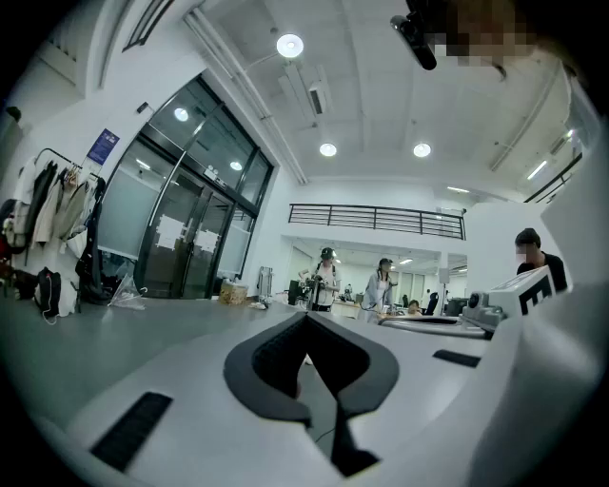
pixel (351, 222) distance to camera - 14 ft
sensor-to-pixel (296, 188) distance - 18 ft
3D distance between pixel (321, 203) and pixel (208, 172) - 12 ft
